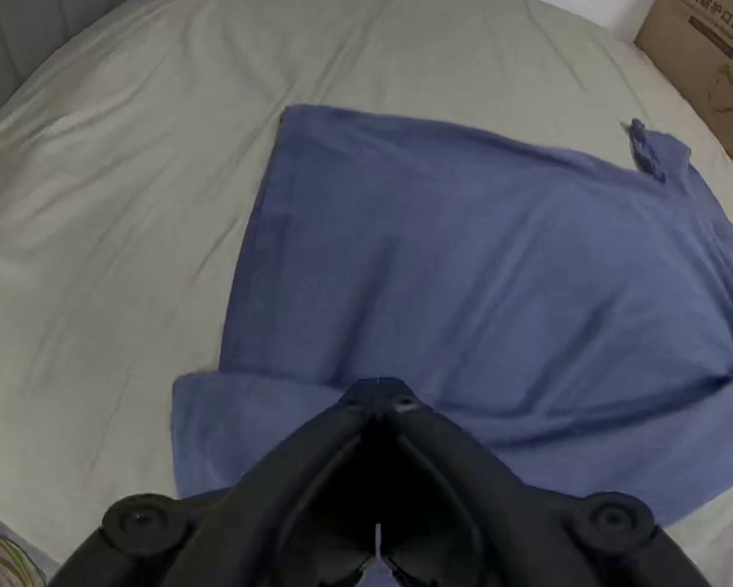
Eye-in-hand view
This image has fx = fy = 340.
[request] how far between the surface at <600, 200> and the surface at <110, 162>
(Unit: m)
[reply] 0.487 meters.
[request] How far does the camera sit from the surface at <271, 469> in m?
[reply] 0.069 meters.
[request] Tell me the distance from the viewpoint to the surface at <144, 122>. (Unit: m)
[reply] 0.268 meters.
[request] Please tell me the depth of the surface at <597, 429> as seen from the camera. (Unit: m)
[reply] 0.199 meters.
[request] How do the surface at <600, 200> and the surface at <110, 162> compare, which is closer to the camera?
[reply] The surface at <110, 162>.
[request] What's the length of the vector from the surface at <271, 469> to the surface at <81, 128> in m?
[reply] 0.405 meters.
